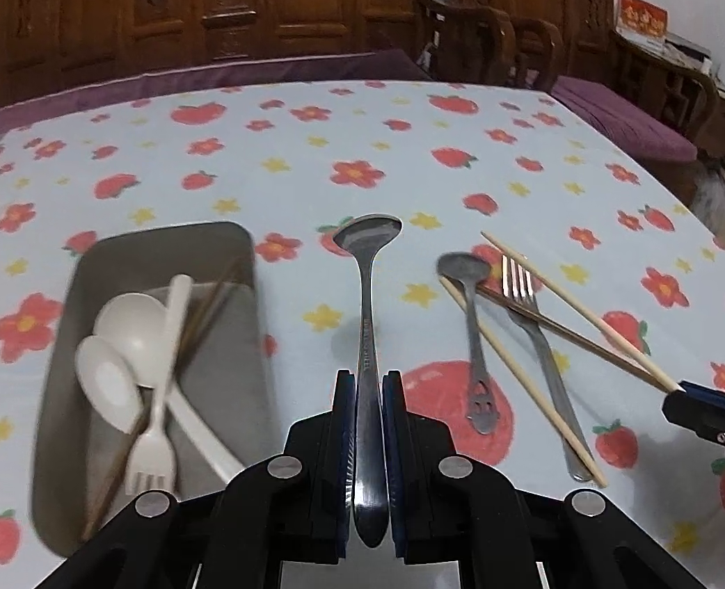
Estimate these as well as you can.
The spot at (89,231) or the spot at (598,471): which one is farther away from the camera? The spot at (89,231)
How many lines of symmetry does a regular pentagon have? A regular pentagon has five lines of symmetry.
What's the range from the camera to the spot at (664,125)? About 1.100 m
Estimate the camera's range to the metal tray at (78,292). About 0.229 m
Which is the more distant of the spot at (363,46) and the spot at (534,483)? The spot at (363,46)
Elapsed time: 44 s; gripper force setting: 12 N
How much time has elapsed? 44 s
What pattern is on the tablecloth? Strawberries and flowers
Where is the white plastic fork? The white fork is in the grey tray on the left.
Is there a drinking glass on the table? No, there isn't.
